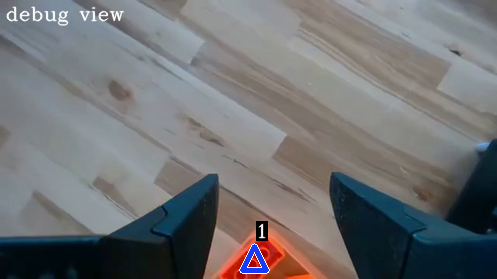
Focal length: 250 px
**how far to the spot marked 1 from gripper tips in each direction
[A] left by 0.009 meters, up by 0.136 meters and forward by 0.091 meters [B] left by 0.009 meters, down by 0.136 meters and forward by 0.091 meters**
B

